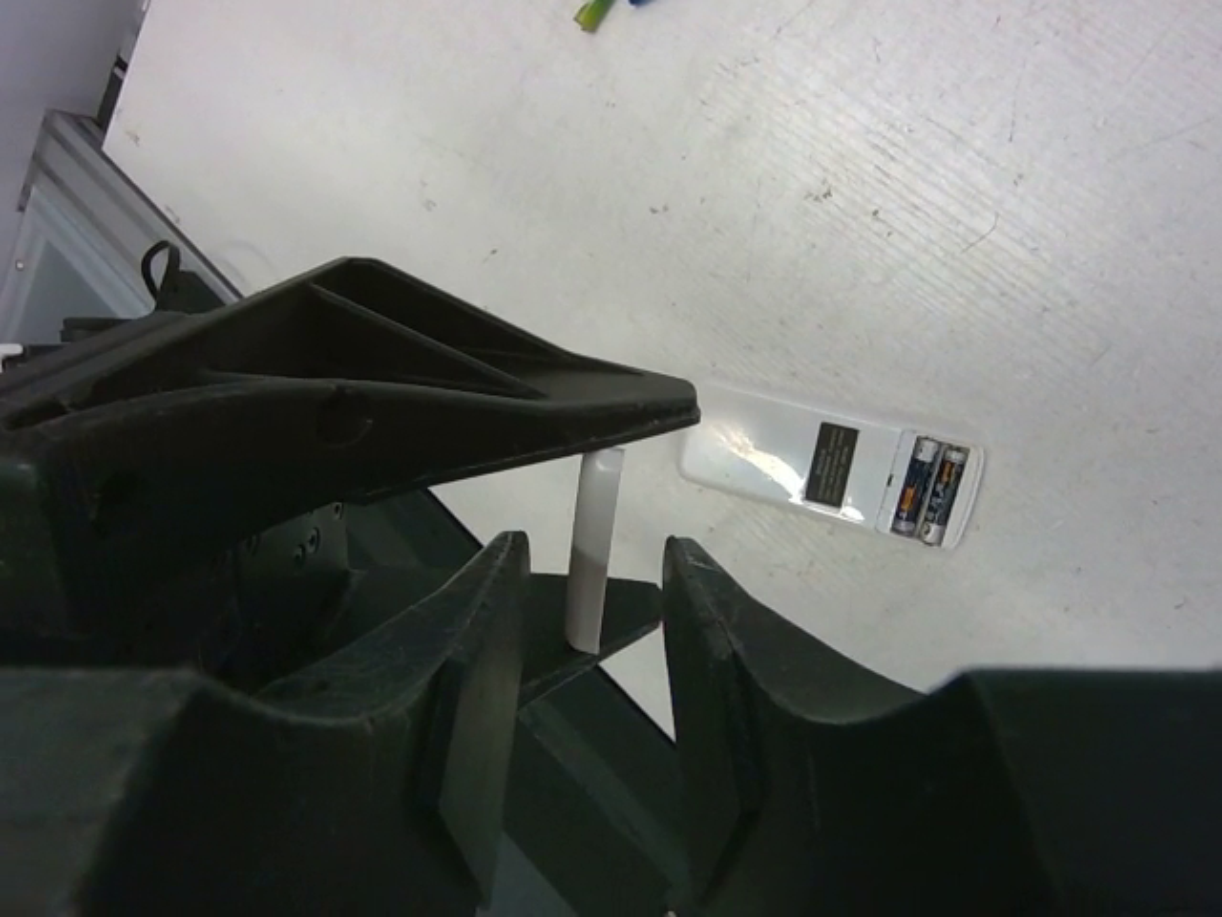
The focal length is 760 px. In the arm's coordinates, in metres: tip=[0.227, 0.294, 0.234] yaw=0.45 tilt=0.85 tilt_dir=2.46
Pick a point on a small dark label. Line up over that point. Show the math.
Small dark label: pixel (837, 440)
Spot straight below the gripper: (609, 542)
Offset right in the image ≈ 0.012 m
Offset up in the image ≈ 0.003 m
Image right, in the arm's axes = (cos(yaw), sin(yaw)) = (cos(0.45), sin(0.45)) = (0.900, 0.435)
Image up, in the arm's axes = (-sin(yaw), cos(yaw)) = (-0.435, 0.900)
Move = offset right × image right + offset up × image up = 0.012 × (0.900, 0.435) + 0.003 × (-0.435, 0.900) = (0.009, 0.008) m
Goal = tip + move = (0.227, 0.294) + (0.009, 0.008) = (0.236, 0.302) m
Length of the move = √(0.009² + 0.008²) = 0.012 m
Lined up to begin with (within 0.02 m)? 0.012 < 0.02, so yes
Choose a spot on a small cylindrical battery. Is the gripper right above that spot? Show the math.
Small cylindrical battery: pixel (923, 463)
Spot straight below the gripper: (609, 542)
Offset right in the image ≈ 0.048 m
Offset up in the image ≈ -0.007 m (measured parallel to the ground, though from here the point appears above the landing spot)
Image right, in the arm's axes = (cos(yaw), sin(yaw)) = (cos(0.45), sin(0.45)) = (0.900, 0.435)
Image up, in the arm's axes = (-sin(yaw), cos(yaw)) = (-0.435, 0.900)
Move = offset right × image right + offset up × image up = 0.048 × (0.900, 0.435) + (-0.007) × (-0.435, 0.900) = (0.046, 0.015) m
Goal = tip + move = (0.227, 0.294) + (0.046, 0.015) = (0.273, 0.309) m
Length of the move = √(0.046² + 0.015²) = 0.048 m
Lined up (within 0.02 m)? 0.048 ≥ 0.02, so no
